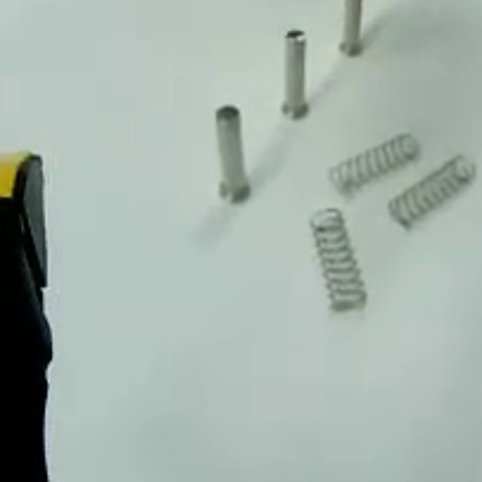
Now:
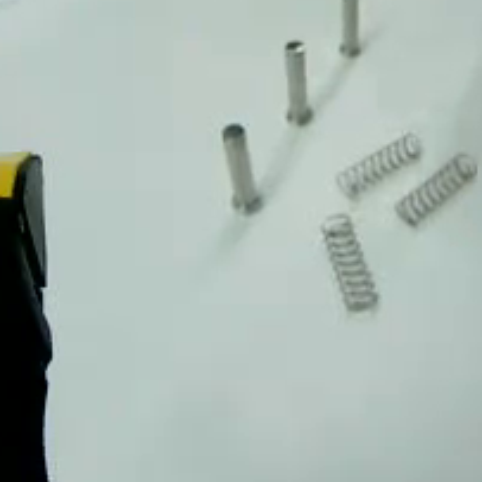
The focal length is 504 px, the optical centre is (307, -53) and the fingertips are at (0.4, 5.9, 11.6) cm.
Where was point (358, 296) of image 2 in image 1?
[345, 294]
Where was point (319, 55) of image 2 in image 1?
[318, 53]
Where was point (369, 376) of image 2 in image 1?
[353, 376]
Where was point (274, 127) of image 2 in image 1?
[268, 119]
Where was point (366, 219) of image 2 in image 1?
[358, 216]
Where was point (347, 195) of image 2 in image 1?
[340, 191]
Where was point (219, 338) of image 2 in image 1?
[198, 328]
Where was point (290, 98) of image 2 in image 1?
[287, 90]
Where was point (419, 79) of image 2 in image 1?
[418, 81]
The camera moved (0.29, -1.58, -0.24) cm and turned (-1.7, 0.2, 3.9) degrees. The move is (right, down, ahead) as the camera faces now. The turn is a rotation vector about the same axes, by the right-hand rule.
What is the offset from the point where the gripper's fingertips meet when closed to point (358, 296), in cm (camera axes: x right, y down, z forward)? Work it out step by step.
In image 1: (345, 294)
Lens distortion: too large to triangulate
Estimated depth ≈ 19.4 cm
Right of the camera ≈ 2.3 cm
Down from the camera ≈ 16.4 cm
From the fingertips = (right, down, depth) - fingertips = (2.3, 16.4, 19.4) - (0.4, 5.9, 11.6) = (1.9, 10.5, 7.8) cm
Between the fingers? no
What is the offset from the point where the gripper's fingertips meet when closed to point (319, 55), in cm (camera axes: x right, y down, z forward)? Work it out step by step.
In image 1: (318, 53)
Lens distortion: too large to triangulate
Estimated depth ≈ 37.8 cm
Right of the camera = (x - centre x) × depth / focal length = (319 - 307) × 37.8 / 504 = 0.9 cm
Down from the camera = (y - centre y) × depth / focal length = (55 - (-53)) × 37.8 / 504 = 8.1 cm
From the fingertips = (right, down, depth) - fingertips = (0.9, 8.1, 37.8) - (0.4, 5.9, 11.6) = (0.5, 2.2, 26.2) cm
Between the fingers? no
